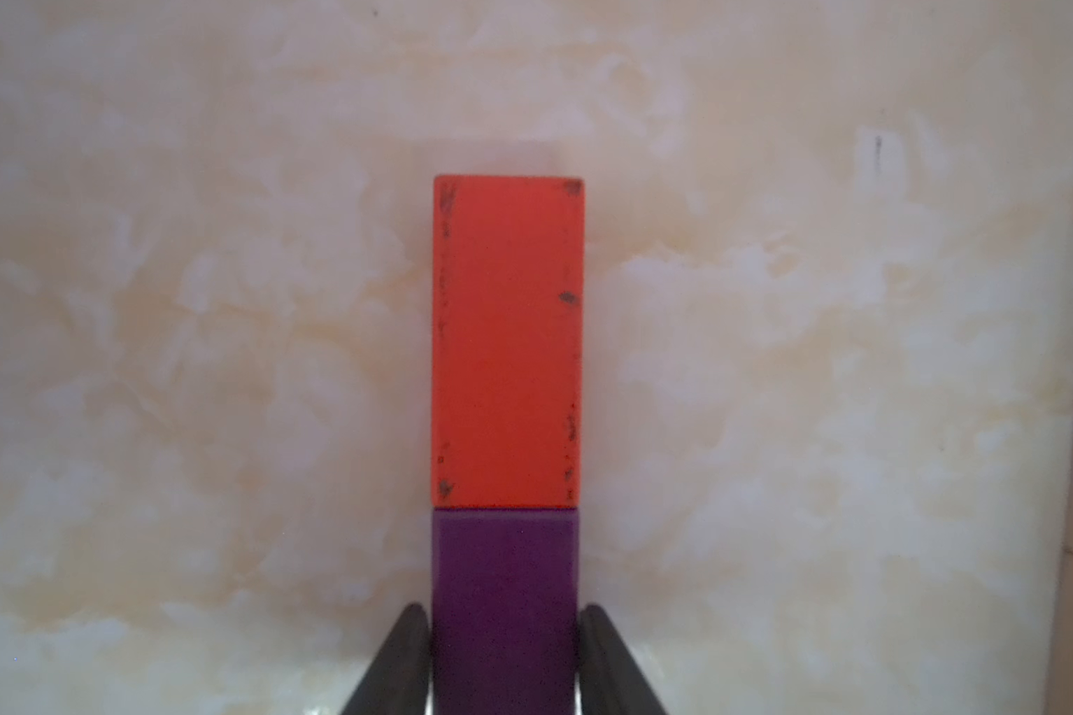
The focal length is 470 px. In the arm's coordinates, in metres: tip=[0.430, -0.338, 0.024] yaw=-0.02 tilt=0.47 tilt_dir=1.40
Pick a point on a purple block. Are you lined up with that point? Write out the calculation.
Purple block: pixel (504, 563)
Spot straight below the gripper: (503, 628)
Gap right in the picture ≈ 0.000 m
Gap up in the picture ≈ 0.015 m
Picture right, in the arm's axes = (cos(yaw), sin(yaw)) = (cos(-0.02), sin(-0.02)) = (1.000, -0.020)
Picture up, in the arm's axes = (-sin(yaw), cos(yaw)) = (0.020, 1.000)
Move = gap right × picture right + gap up × picture up = 0.000 × (1.000, -0.020) + 0.015 × (0.020, 1.000) = (0.000, 0.015) m
Goal = tip + move = (0.430, -0.338) + (0.000, 0.015) = (0.430, -0.323) m
Length of the move = √(0.000² + 0.015²) = 0.015 m
Lined up (within 0.02 m)? 0.015 < 0.02, so yes
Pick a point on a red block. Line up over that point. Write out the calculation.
Red block: pixel (506, 338)
Spot straight below the gripper: (503, 628)
Gap right in the picture ≈ 0.000 m
Gap up in the picture ≈ 0.055 m
Picture right, in the arm's axes = (cos(yaw), sin(yaw)) = (cos(-0.02), sin(-0.02)) = (1.000, -0.020)
Picture up, in the arm's axes = (-sin(yaw), cos(yaw)) = (0.020, 1.000)
Move = gap right × picture right + gap up × picture up = 0.000 × (1.000, -0.020) + 0.055 × (0.020, 1.000) = (0.001, 0.055) m
Goal = tip + move = (0.430, -0.338) + (0.001, 0.055) = (0.431, -0.283) m
Length of the move = √(0.001² + 0.055²) = 0.055 m
Lined up already (within 0.02 m)? 0.055 ≥ 0.02, so no
